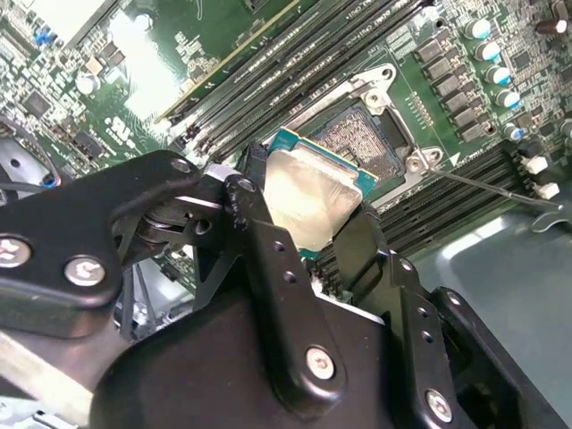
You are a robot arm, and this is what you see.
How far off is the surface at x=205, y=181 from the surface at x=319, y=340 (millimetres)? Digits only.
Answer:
65
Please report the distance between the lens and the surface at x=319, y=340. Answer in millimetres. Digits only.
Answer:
66
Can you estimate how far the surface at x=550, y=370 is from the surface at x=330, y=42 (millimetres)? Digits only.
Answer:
179
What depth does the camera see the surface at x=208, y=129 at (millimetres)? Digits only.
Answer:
194
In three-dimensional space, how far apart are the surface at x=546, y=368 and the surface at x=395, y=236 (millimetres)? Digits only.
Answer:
102
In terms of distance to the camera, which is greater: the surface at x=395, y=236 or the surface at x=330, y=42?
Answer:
surface at x=395, y=236
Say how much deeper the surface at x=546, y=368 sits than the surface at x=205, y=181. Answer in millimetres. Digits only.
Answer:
40
